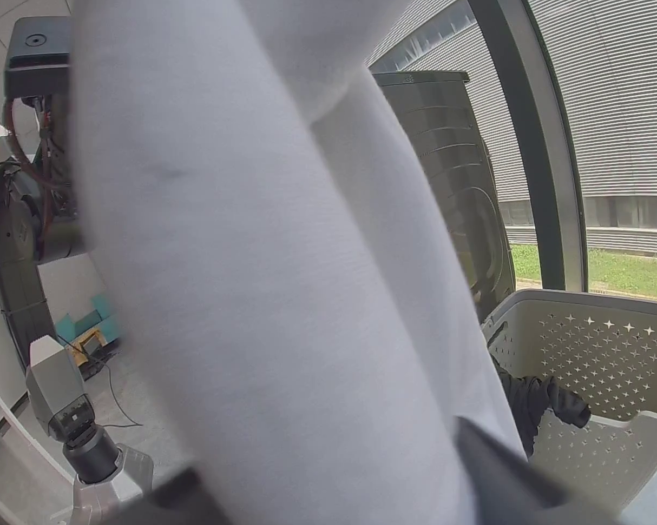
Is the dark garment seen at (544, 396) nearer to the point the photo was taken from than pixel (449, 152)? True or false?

True.

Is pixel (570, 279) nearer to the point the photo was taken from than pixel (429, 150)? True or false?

False.

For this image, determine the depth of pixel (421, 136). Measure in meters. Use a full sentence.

Measured from the camera, pixel (421, 136) is 0.458m away.

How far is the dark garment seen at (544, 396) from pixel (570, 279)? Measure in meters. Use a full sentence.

A string stretched from the dark garment seen at (544, 396) to pixel (570, 279) would measure 0.445m.

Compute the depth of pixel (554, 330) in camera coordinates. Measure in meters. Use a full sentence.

Seen from the camera, pixel (554, 330) lies at a depth of 0.463m.

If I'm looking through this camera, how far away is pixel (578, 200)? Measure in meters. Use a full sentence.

Looking through the camera, pixel (578, 200) is about 0.505m away.

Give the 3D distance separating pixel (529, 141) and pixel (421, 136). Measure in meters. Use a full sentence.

Measured in 3D, the distance from pixel (529, 141) to pixel (421, 136) is 0.270m.

